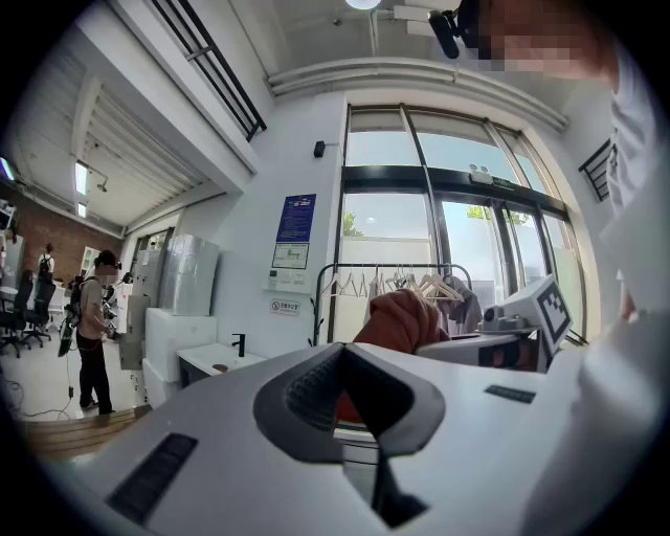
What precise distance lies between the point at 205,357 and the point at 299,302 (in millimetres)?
850

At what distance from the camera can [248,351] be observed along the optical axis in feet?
3.687

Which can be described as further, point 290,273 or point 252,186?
point 252,186

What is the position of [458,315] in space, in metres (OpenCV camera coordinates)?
(0.744, 0.301, 0.823)

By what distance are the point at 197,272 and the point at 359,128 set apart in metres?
2.726

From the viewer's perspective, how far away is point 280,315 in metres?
1.151

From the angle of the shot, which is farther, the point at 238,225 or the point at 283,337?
the point at 238,225

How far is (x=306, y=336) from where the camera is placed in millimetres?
1075

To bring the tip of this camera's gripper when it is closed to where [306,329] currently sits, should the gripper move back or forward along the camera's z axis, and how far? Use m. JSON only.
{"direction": "forward", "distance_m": 0.979}

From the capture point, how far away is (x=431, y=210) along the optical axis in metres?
1.377

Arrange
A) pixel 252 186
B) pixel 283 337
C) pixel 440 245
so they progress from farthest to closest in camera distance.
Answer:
1. pixel 252 186
2. pixel 440 245
3. pixel 283 337

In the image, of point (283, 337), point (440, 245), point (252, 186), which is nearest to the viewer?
point (283, 337)

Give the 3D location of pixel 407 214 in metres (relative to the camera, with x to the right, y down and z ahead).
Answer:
(0.714, -0.547, 1.504)

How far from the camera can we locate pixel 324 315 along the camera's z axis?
1.159 metres

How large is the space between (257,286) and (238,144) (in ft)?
4.785

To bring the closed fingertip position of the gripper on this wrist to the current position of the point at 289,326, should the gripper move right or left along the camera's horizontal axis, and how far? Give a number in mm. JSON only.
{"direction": "left", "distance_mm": 373}

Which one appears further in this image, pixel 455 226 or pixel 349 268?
pixel 455 226

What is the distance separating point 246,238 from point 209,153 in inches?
35.36

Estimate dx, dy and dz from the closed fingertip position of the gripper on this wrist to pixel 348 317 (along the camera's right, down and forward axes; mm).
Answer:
(74, 366, 1162)

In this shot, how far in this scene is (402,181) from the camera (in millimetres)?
1501

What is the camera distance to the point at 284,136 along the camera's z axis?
1.688 metres

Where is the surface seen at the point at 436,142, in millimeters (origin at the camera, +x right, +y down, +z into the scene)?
(1326, -1691, 1610)

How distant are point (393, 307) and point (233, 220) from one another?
1836mm

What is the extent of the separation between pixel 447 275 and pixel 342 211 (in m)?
1.117

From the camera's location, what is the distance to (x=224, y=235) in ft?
4.749

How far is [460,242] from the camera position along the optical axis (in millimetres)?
1306

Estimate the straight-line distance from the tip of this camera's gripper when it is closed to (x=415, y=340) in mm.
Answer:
72
